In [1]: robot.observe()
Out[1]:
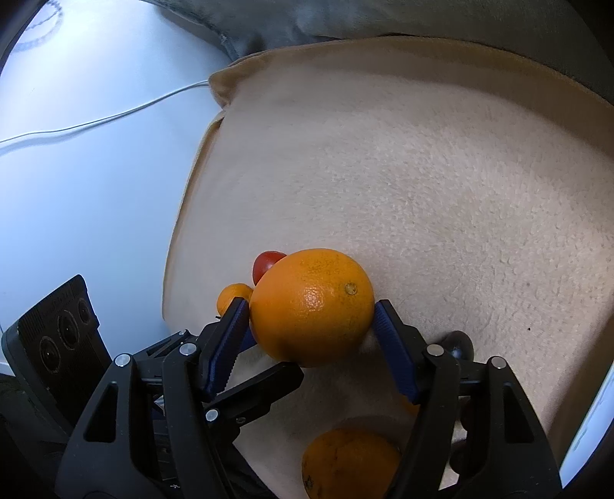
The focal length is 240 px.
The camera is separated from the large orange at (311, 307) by 10 cm.
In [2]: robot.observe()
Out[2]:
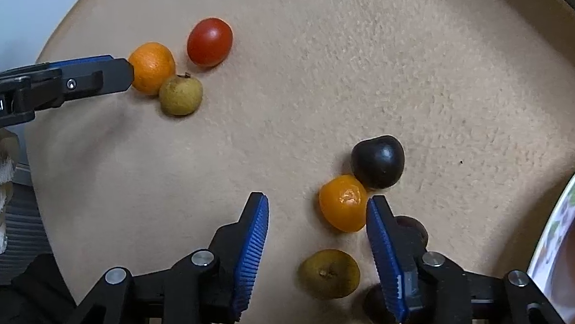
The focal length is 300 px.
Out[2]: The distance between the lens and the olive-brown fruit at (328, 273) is 13 cm.
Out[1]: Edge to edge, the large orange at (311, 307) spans 6 cm.
